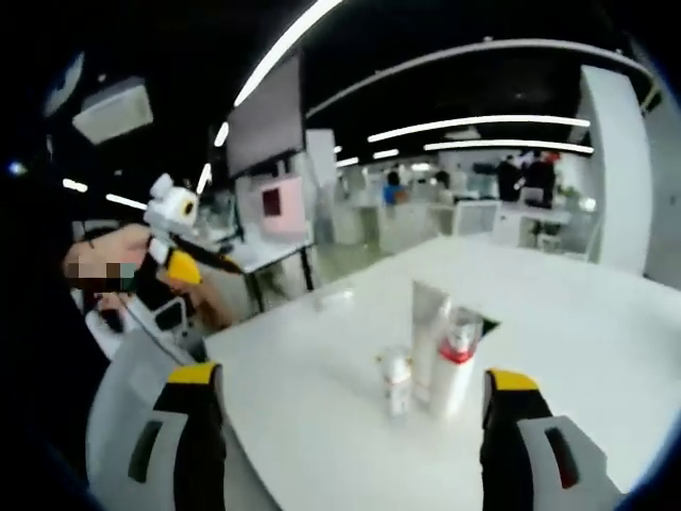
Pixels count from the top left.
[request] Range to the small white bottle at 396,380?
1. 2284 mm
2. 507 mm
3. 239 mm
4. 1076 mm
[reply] 3. 239 mm
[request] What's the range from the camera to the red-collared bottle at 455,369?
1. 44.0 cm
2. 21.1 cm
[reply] 2. 21.1 cm
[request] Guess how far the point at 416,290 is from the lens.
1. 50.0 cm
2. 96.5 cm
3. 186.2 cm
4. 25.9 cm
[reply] 4. 25.9 cm
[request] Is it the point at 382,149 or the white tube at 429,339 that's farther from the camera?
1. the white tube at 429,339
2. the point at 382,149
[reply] 2. the point at 382,149
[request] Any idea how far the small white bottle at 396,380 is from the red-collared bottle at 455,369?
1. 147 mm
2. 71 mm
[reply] 2. 71 mm
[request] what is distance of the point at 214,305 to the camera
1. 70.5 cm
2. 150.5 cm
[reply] 2. 150.5 cm
